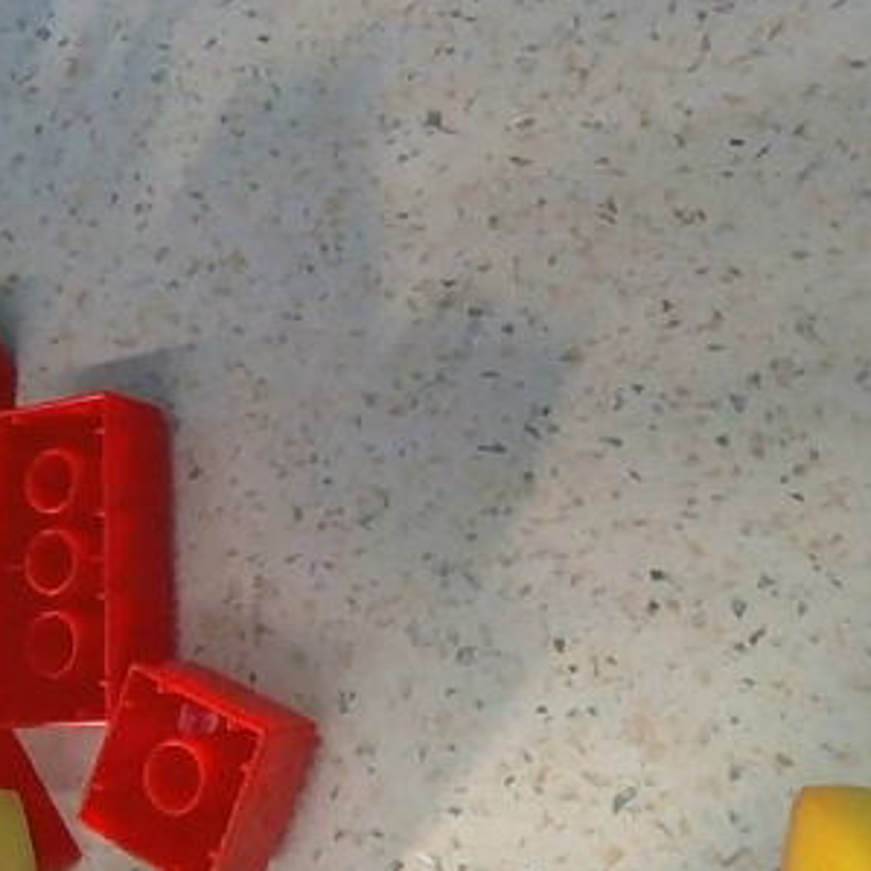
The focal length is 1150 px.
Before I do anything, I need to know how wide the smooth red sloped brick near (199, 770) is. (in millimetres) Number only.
36
